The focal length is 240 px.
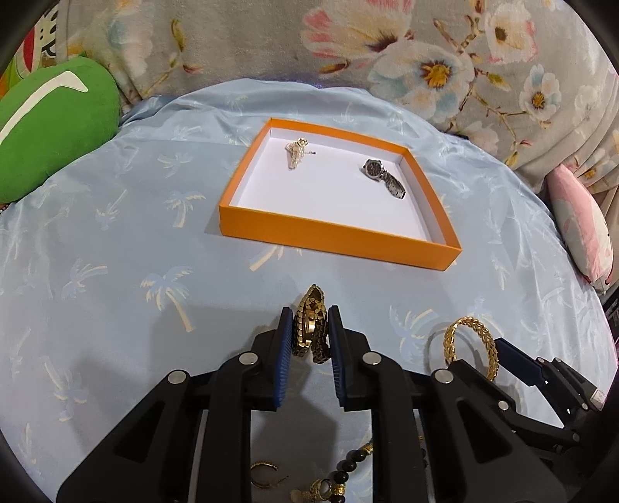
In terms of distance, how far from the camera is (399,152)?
0.32 metres

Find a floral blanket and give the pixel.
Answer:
[348,43]

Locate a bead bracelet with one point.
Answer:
(348, 470)

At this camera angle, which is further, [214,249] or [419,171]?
[419,171]

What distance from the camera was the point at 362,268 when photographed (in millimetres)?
188

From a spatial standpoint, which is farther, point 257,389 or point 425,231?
point 425,231

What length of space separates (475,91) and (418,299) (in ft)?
1.60

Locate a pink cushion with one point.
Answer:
(580, 228)

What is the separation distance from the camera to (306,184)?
0.25 m

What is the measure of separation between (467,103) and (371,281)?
494 mm

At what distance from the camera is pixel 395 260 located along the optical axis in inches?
7.60

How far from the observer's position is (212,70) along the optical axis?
31.0 cm

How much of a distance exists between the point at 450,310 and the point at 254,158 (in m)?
0.25

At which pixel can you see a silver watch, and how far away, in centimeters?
(385, 174), 28.1 centimeters

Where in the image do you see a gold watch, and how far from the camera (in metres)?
[310,329], 0.114 metres

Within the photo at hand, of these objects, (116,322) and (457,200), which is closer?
(116,322)

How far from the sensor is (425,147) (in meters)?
0.34

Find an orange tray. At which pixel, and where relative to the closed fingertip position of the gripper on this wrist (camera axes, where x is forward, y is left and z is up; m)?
[332,242], offset (0.053, -0.018, 0.042)

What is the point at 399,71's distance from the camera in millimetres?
328

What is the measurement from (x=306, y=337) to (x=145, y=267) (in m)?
0.13

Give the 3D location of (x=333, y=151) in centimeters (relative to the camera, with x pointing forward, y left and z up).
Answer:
(31.5, -3.3, 14.0)

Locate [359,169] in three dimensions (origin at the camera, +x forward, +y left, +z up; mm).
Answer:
(297, -66, 108)

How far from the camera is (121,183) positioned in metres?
0.20
